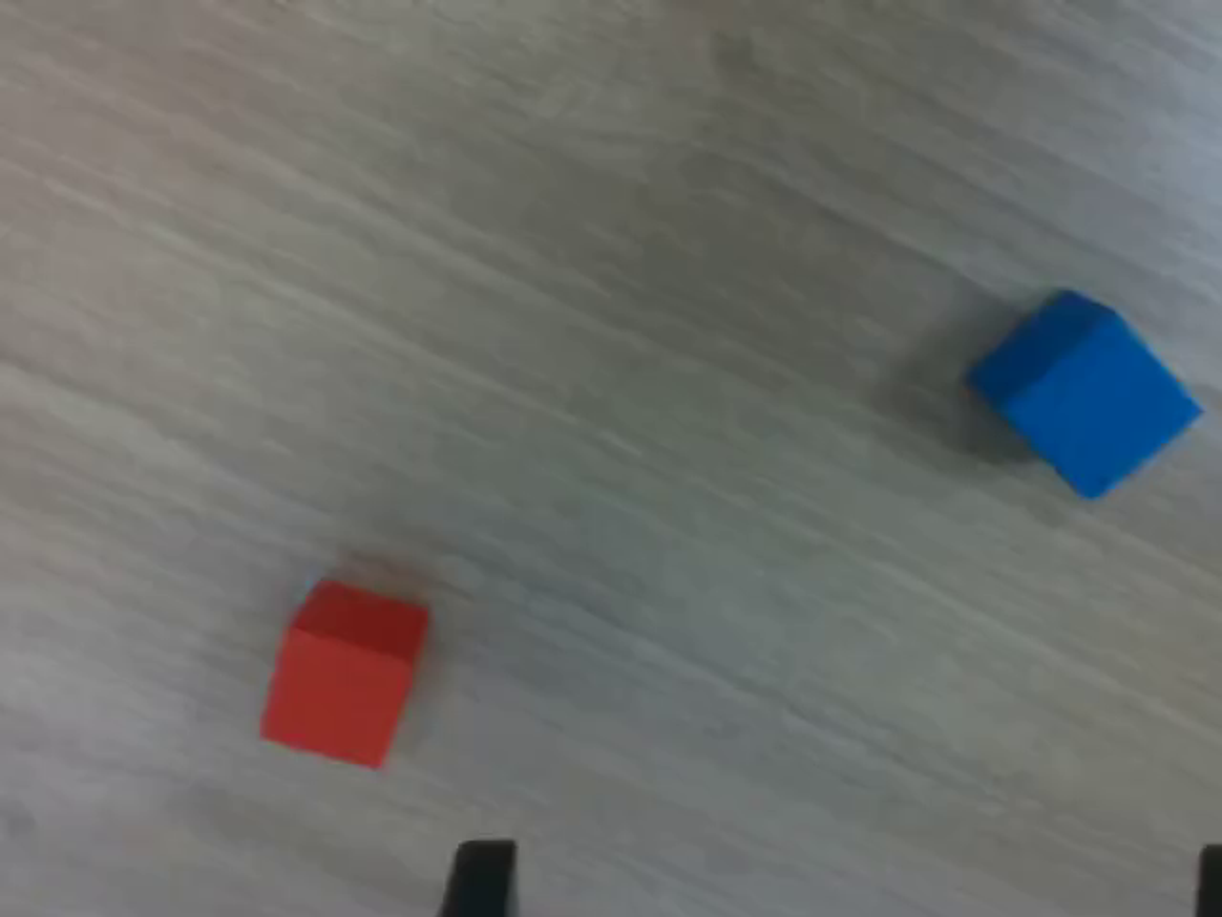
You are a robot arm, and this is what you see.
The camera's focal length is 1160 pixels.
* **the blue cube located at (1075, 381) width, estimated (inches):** 1.4
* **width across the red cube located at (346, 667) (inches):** 1.0
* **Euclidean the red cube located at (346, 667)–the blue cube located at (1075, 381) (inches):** 5.7
